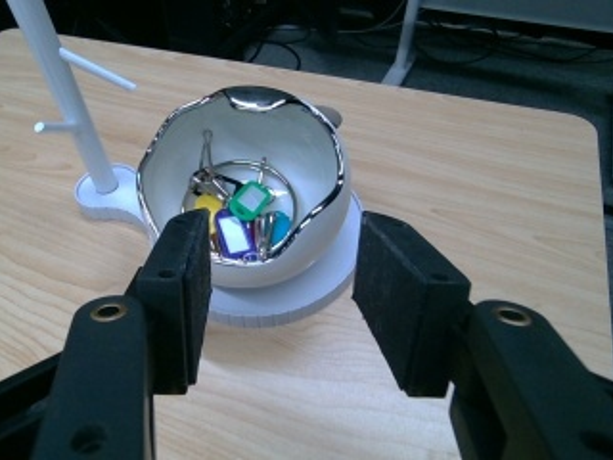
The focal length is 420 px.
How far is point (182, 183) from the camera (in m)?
0.314
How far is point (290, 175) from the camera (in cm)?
32.3
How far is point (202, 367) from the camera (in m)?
0.271
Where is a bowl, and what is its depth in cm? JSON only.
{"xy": [244, 158], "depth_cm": 32.8}
